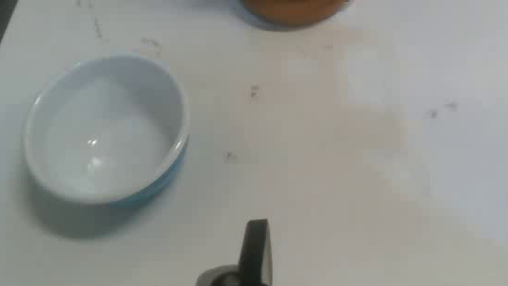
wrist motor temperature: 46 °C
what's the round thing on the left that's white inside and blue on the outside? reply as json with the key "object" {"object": "bowl"}
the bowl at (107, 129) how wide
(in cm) 14.1
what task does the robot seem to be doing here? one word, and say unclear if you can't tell unclear
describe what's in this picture a bowl with a white inside and blue outside sits empty on the left of a pale, scuffed surface. part of a rounded orange-brown object shows at the top edge, and a dark gripper tip pokes in from the bottom.
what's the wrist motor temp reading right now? 46 °c
